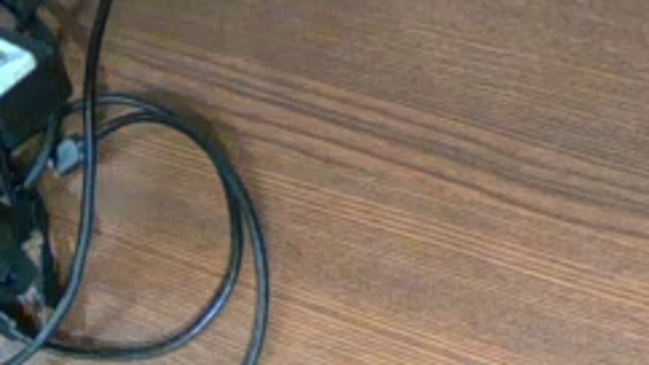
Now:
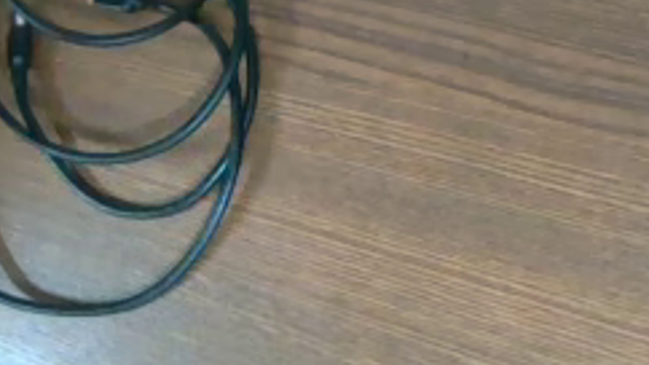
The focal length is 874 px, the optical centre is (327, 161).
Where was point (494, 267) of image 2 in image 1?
[476, 346]
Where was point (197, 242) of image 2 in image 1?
[200, 316]
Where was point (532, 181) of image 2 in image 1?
[513, 267]
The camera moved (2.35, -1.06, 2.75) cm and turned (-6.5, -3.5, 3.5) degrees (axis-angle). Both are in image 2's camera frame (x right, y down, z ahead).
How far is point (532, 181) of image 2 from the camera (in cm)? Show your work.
Same point in image 1: (513, 267)
Lens distortion: small
Corrected for the turn = (513, 267) rotated by (6.5, 3.5, -3.5) degrees = (571, 155)
Disparity in x = 571 - 532 = 39 px
Pixels from centre = 571 - 327 = 244 px
Depth = (focal length * move right - pixels from centre * move ahead) / disparity = (874 * 2.35 - 244 * 2.75) / 39 = (2053.9 - 671) / 39 = 1382.9 / 39 = 35.5 cm
